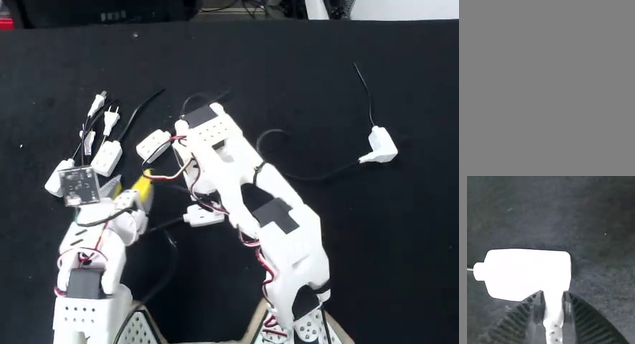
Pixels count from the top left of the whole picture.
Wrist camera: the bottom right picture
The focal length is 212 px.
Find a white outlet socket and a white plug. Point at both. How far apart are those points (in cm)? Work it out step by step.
White outlet socket: at (526, 273), depth: about 13.1 cm
White plug: at (553, 324), depth: about 12.1 cm
Offset across the image: about 3.4 cm
Depth offset = 13.1 - 12.1 = 1.0 cm
Straight-line distance = sqrt(offset across the image^2 + depth offset^2) = sqrt(3.4^2 + 1.0^2) = 3.5 cm
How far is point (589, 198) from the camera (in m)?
0.105
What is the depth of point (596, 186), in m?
0.101
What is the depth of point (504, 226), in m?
0.116
